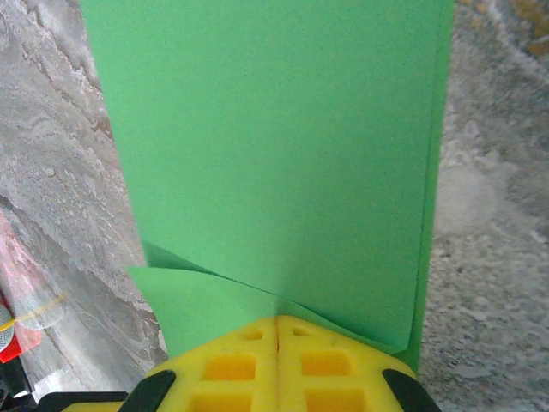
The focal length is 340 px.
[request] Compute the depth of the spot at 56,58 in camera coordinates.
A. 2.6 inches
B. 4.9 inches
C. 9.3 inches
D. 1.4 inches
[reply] B
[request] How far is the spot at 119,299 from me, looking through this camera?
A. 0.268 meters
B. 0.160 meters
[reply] B
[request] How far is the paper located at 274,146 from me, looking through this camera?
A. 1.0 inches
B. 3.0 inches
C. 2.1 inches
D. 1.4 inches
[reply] B
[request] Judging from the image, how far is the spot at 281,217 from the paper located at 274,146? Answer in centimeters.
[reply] 1.7 centimeters
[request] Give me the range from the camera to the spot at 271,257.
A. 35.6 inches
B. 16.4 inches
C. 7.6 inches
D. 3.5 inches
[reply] D
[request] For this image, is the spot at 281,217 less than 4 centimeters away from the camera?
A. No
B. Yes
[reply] A
